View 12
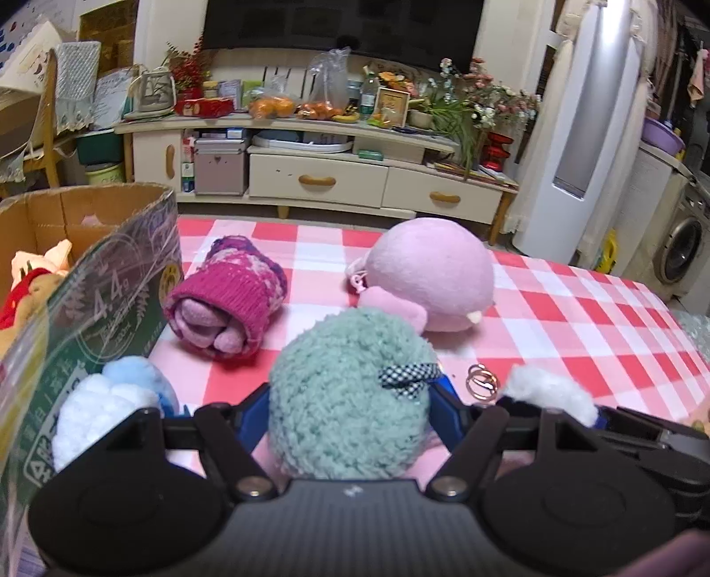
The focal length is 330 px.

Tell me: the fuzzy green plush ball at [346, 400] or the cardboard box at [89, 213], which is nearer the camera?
fuzzy green plush ball
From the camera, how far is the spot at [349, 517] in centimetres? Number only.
5.3
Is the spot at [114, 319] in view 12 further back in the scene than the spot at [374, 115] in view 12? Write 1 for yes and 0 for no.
0
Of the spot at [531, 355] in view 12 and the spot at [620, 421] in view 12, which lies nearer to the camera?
spot at [620, 421] in view 12
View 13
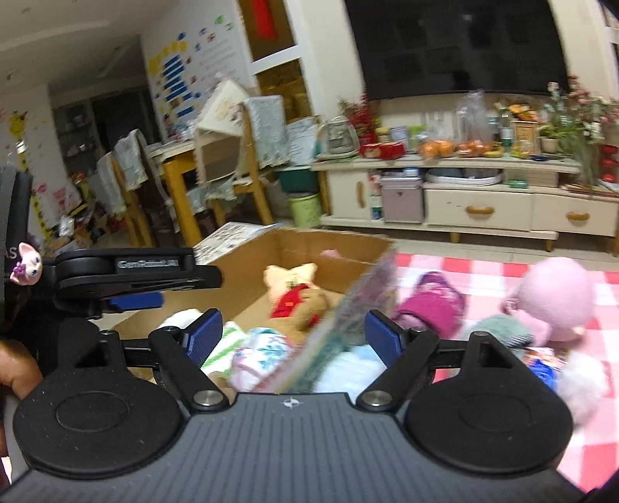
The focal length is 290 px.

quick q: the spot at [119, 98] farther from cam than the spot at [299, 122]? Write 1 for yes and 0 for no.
1
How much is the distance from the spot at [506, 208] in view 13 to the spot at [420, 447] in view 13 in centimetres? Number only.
134.6
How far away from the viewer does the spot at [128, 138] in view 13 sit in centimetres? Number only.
146.0
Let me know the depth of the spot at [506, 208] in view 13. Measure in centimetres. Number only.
101.5
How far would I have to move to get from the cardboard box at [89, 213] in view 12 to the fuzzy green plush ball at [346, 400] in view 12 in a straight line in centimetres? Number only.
28.0
